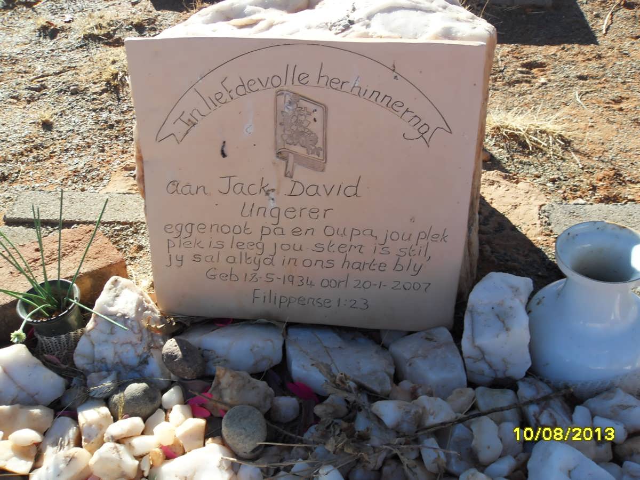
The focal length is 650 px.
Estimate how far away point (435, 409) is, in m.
0.938
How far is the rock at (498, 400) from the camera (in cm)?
96.8
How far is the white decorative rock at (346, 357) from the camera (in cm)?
106.2
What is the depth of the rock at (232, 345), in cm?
111.3
